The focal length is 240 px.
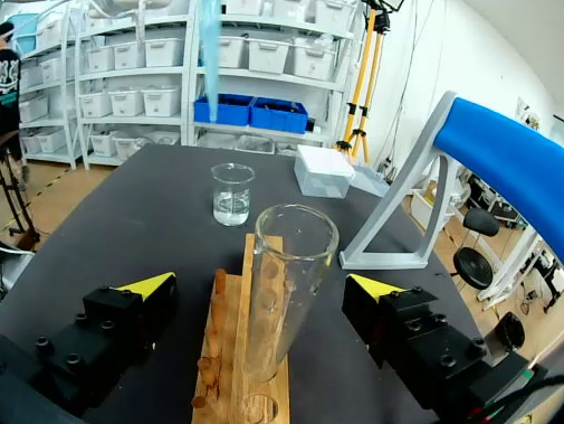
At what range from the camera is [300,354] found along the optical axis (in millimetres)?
219

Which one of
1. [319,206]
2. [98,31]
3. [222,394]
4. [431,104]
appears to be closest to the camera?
[222,394]

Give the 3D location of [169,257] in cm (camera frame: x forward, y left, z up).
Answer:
(29.4, 15.3, -6.5)

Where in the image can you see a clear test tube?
(285,290)

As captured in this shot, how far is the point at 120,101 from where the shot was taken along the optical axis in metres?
1.46

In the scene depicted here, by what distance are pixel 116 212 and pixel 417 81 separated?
2.78 meters

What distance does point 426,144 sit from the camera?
23.0 cm

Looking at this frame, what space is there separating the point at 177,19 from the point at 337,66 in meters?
1.36

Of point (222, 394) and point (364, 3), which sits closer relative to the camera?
point (222, 394)

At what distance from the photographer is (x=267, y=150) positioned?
2.03m

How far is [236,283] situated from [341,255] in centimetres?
16.2

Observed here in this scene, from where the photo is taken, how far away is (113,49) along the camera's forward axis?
1.25m

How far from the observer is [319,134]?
1.77m

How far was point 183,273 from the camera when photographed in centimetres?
27.9

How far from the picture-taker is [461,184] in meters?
2.32

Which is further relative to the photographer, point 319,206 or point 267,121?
point 267,121

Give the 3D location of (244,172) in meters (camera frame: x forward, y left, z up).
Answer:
(0.366, 0.060, 0.062)

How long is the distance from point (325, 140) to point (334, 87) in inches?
16.77
